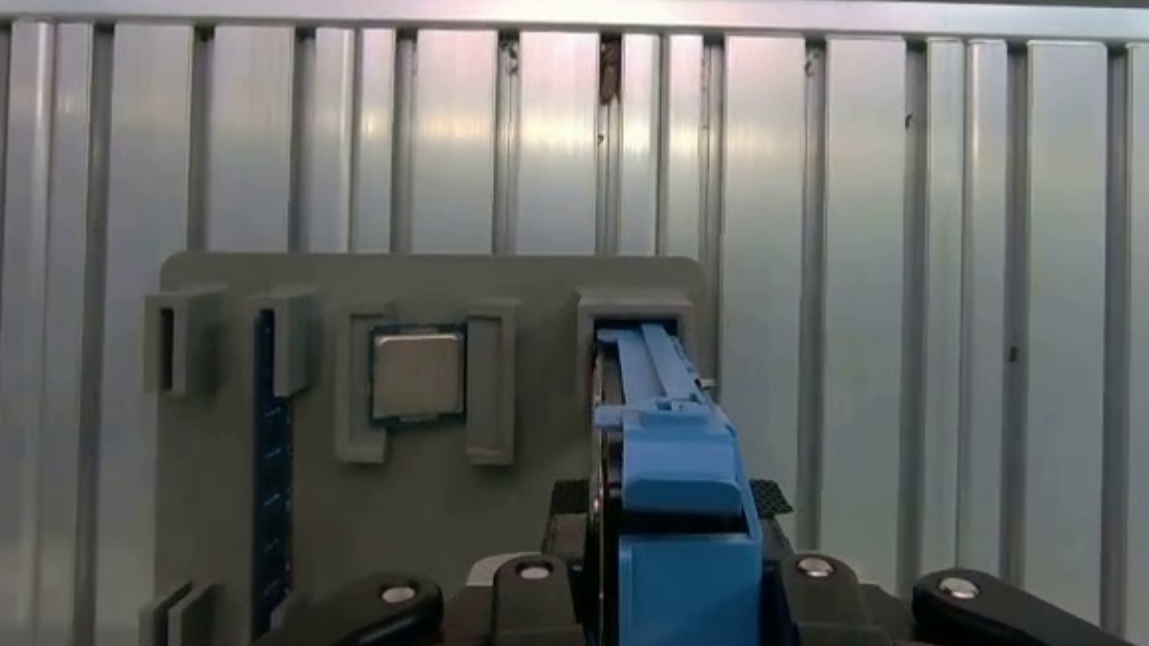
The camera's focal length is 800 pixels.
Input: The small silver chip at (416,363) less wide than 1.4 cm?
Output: no
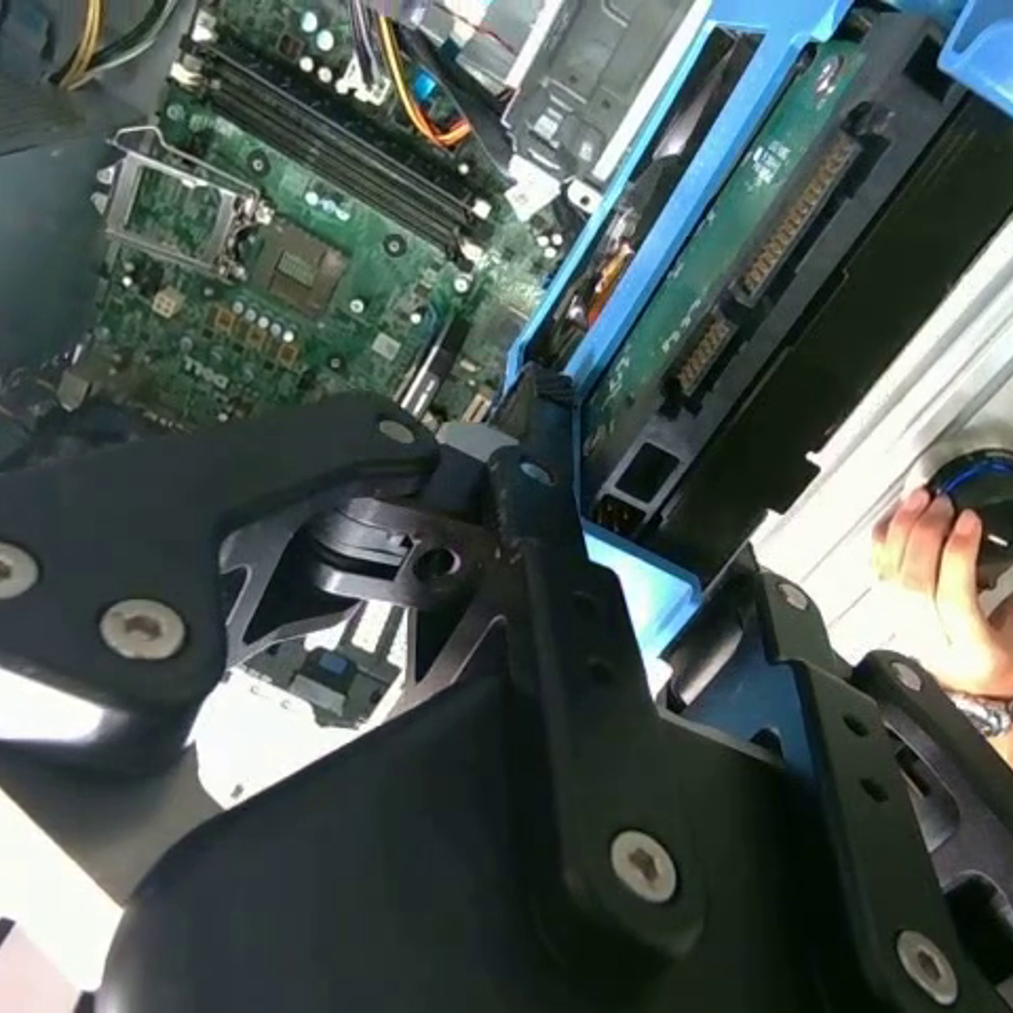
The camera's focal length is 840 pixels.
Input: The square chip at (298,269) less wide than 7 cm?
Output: yes
